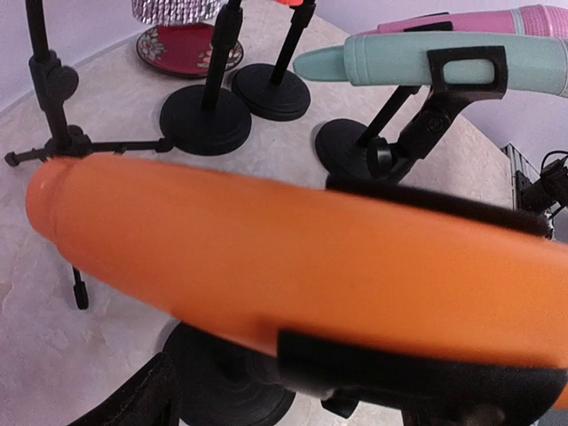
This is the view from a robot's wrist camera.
Looking through the camera, the surface at x=191, y=407 is about one hundred ninety-six millimetres away.
Looking through the camera, the surface at x=142, y=43 is about three hundred seventy-five millimetres away.
From where the picture was taken, the surface at x=324, y=39 is about five hundred seventy-five millimetres away.
The distance between the camera and the surface at x=465, y=122 comes out to six hundred seven millimetres.
The surface at x=119, y=320 appears at a camera distance of two hundred twenty-two millimetres.
The camera is separated from the surface at x=431, y=169 by four hundred fifty-nine millimetres.
In this image, the depth of the surface at x=164, y=414 is roughly eighty-one millimetres.
The estimated distance from the surface at x=142, y=43 to the surface at x=191, y=407 is four hundred fifty-two millimetres.
